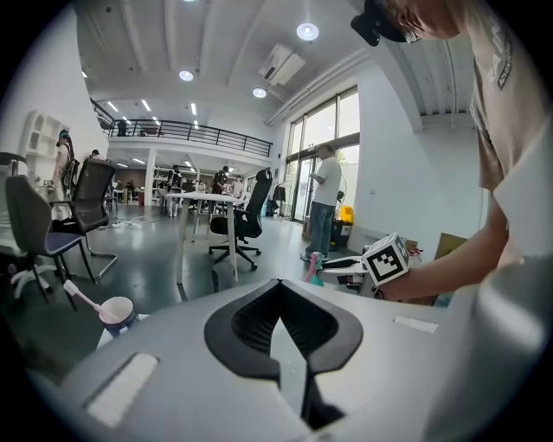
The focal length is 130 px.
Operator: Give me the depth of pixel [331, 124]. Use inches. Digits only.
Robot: 129.5
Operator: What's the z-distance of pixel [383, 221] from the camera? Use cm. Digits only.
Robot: 208.4
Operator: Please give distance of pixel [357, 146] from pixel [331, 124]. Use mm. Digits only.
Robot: 1302
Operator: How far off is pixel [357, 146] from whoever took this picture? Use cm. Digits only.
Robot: 270.5
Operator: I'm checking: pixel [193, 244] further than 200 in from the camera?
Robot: No
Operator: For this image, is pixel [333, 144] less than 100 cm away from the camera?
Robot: No
